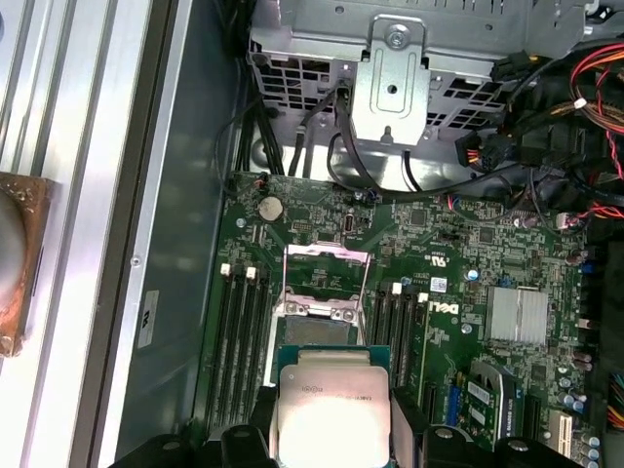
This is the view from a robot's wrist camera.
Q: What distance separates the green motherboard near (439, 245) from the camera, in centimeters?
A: 32.0 centimeters.
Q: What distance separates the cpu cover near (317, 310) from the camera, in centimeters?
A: 30.9 centimeters.
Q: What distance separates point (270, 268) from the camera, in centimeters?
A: 31.9 centimeters.
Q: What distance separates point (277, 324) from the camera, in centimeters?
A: 31.3 centimeters.
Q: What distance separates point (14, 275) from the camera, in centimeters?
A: 32.2 centimeters.
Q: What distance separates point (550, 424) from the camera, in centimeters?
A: 30.1 centimeters.
